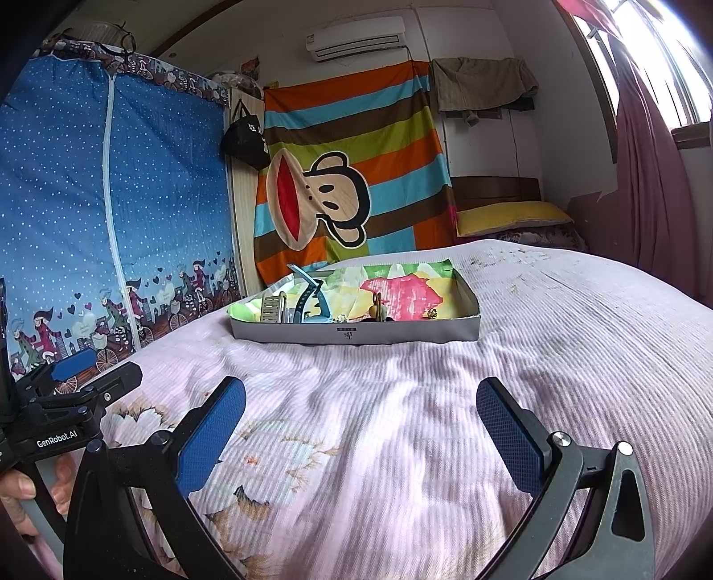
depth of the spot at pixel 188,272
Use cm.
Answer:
Depth: 100.1 centimetres.
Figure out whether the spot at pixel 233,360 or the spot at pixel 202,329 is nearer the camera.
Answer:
The spot at pixel 233,360, it seems.
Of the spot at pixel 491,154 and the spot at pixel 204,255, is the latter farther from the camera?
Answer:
nope
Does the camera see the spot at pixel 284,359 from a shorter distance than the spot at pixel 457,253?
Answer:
yep
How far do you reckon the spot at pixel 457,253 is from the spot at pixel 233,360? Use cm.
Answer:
Straight line: 55.8 centimetres.
